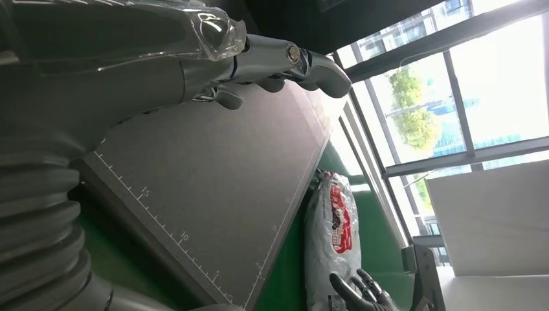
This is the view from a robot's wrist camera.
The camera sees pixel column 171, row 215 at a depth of 8.7 inches.
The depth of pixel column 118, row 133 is 7.9 inches.
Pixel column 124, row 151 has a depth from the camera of 8.0 inches.
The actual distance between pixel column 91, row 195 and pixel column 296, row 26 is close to 12.8 inches.
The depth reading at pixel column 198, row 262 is 9.2 inches.
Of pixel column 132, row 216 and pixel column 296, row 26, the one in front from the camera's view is pixel column 132, row 216.
